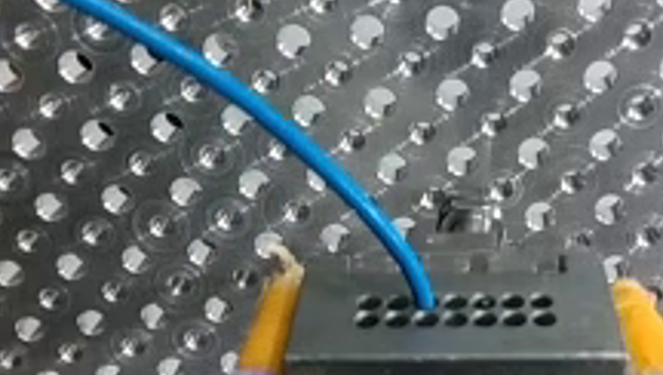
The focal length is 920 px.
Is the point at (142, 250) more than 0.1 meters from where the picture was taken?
yes

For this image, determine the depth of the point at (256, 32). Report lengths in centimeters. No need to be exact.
25 centimeters

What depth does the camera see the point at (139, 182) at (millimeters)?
274 millimeters

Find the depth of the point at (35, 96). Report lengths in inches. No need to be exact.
10 inches

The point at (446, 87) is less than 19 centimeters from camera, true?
no

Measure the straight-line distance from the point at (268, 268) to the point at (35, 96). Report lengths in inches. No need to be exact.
3 inches

